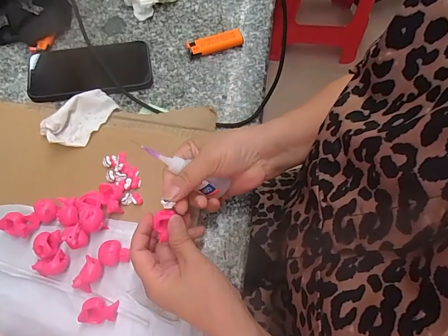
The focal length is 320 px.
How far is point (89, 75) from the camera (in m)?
0.43
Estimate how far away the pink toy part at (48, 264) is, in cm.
31.8
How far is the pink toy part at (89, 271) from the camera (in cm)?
31.7
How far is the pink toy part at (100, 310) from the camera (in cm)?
30.5
